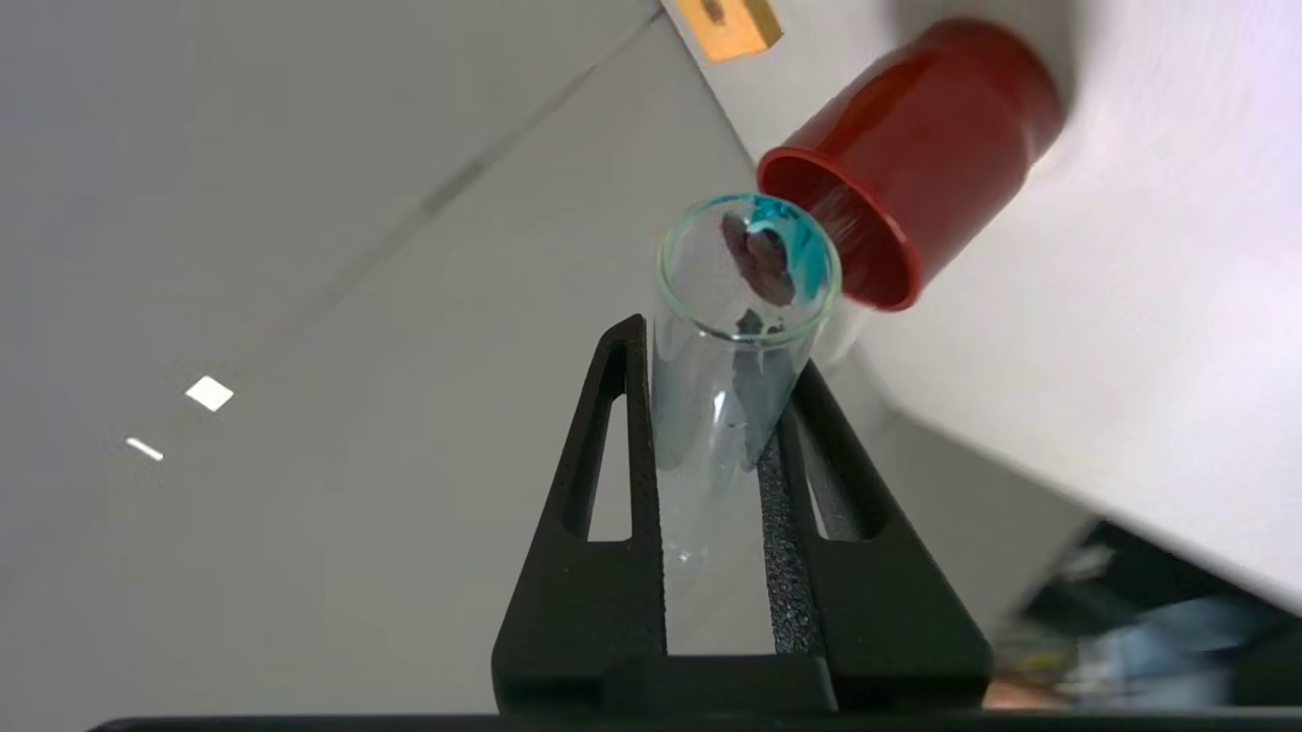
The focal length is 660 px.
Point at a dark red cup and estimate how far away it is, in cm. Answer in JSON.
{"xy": [906, 164], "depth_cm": 22.2}
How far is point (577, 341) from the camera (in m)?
0.462
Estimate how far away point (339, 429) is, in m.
0.413
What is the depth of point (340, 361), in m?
0.400
